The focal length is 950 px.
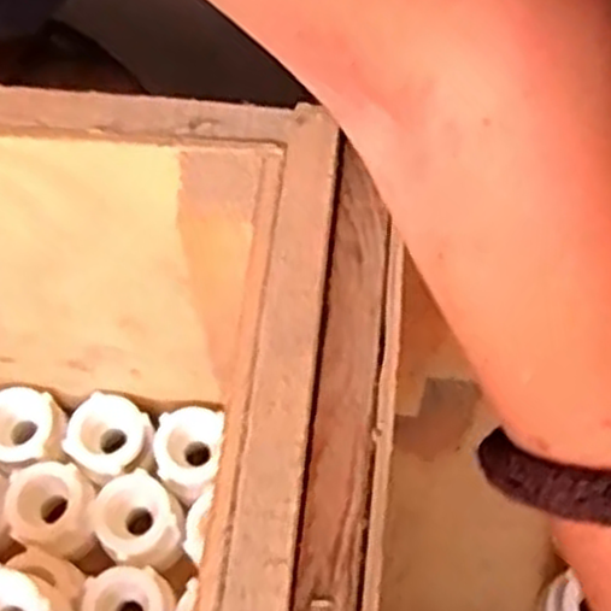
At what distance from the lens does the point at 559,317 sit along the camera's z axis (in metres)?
0.221

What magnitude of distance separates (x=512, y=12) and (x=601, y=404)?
0.318 feet

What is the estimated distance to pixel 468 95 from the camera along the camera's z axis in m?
0.203

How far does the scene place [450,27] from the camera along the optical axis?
0.193 m

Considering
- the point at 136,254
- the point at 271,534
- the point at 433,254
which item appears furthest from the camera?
the point at 136,254

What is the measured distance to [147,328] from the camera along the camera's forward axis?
1.241 feet

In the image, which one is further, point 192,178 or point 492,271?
point 192,178

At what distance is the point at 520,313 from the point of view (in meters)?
0.227

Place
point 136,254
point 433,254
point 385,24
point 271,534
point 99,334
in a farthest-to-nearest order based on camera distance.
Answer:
point 99,334, point 136,254, point 433,254, point 271,534, point 385,24

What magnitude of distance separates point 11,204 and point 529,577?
0.302 meters

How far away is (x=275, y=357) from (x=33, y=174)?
4.03 inches

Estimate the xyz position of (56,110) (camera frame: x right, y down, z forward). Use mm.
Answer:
(-72, -56, 271)

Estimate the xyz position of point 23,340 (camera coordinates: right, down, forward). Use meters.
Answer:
(-0.122, 0.015, 0.406)

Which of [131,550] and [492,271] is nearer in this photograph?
[492,271]

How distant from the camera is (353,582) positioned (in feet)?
0.727

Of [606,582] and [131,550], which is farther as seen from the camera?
[131,550]

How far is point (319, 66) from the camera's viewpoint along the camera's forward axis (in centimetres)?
22.0

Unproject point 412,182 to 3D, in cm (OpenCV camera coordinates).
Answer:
(2.6, -3.0, 23.1)

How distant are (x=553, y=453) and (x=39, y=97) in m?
0.175

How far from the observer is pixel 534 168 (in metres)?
0.204

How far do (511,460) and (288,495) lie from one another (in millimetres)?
69

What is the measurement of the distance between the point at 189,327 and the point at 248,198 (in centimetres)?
12.1

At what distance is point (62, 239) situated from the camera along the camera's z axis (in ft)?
1.040
